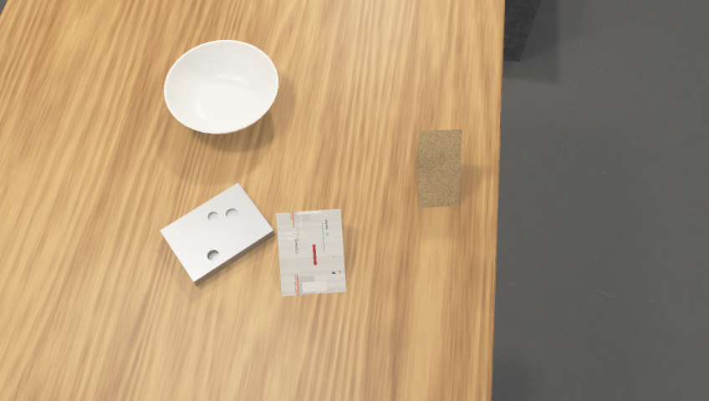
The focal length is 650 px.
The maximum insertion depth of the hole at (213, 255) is 10 mm.
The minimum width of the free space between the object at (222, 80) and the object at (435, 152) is 193 mm.
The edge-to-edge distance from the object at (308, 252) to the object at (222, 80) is 128 mm.
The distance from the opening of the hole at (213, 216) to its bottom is 4 mm.
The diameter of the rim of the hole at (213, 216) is 13 mm.
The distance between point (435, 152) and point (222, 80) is 318 mm.
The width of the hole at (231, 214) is 15 mm.
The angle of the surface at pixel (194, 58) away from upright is 29°.
